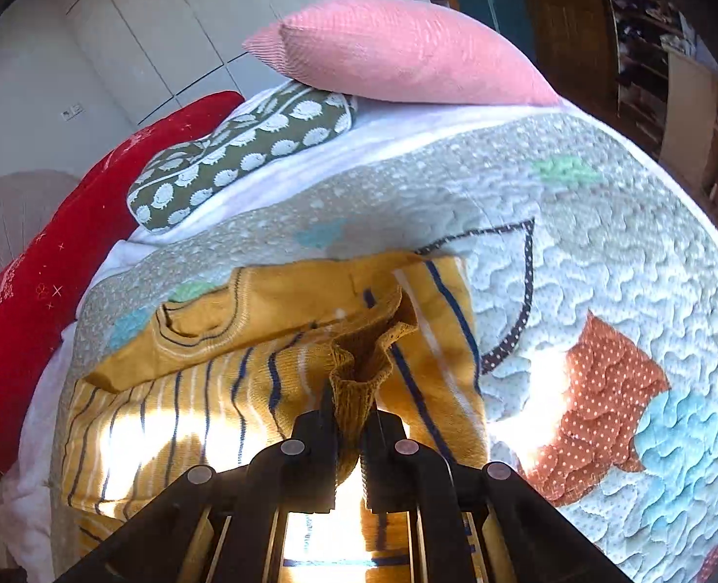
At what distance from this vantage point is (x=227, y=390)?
0.178 m

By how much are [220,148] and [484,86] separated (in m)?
0.392

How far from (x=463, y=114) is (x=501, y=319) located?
336mm

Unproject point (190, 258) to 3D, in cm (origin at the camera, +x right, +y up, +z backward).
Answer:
(-20.7, 4.4, -32.7)

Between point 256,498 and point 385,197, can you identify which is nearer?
point 256,498

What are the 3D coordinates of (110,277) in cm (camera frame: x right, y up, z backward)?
(-41.7, 3.1, -37.8)

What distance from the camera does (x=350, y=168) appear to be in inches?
13.47

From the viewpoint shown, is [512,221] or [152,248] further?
[152,248]

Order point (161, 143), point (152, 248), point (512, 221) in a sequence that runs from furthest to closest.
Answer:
point (161, 143), point (152, 248), point (512, 221)

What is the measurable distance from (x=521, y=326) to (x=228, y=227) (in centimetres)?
33.7

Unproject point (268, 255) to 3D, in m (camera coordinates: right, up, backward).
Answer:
(-0.086, 0.035, -0.275)

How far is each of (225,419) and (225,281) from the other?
0.148m

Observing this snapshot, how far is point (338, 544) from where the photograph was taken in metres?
0.111

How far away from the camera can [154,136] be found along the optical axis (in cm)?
60.2

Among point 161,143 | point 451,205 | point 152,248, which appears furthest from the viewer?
point 161,143

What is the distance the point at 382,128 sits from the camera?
15.85 inches

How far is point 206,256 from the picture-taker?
1.041 feet

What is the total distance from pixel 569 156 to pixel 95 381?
614mm

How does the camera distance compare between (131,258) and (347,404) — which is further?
(131,258)

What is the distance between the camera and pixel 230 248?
0.312 meters

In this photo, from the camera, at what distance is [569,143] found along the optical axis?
0.826 feet

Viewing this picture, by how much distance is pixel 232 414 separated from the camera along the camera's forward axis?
169mm

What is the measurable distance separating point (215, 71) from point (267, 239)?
1.874m
